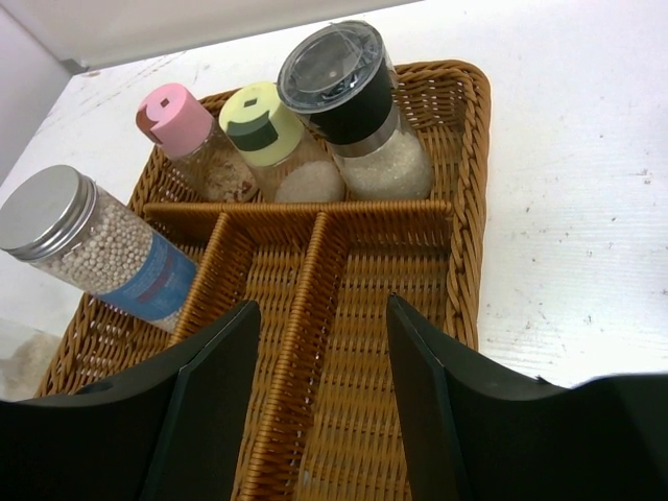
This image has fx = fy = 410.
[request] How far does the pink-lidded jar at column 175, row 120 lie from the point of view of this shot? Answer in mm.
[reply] 297 mm
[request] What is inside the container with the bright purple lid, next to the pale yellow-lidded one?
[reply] No lid there is purple; the container next to the pale yellow-lidded one has a pink lid and some brownish contents.
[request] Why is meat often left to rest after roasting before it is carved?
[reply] Resting helps the meat keep more of its juices when it is cut.
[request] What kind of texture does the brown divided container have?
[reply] A woven, wicker-like texture
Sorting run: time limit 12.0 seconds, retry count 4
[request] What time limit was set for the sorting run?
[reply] 12.0 seconds
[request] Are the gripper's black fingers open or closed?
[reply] Open
